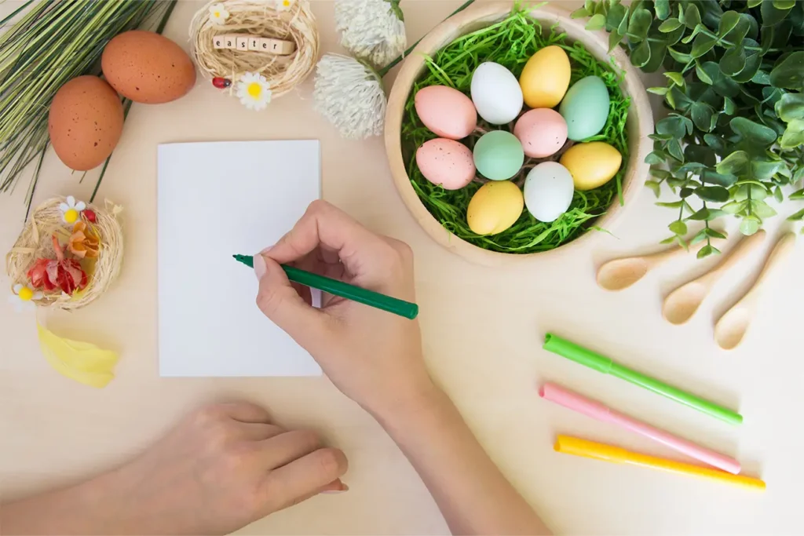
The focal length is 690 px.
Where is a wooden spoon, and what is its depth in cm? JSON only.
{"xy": [748, 301], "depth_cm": 45.0}
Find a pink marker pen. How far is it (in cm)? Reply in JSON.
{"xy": [635, 427], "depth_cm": 44.8}
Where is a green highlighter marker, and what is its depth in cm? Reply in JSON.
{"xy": [636, 378], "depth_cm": 44.7}
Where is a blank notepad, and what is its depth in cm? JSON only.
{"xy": [206, 245], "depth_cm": 46.0}
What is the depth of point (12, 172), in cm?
46.1
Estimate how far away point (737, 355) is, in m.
0.457
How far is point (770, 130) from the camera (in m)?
0.367
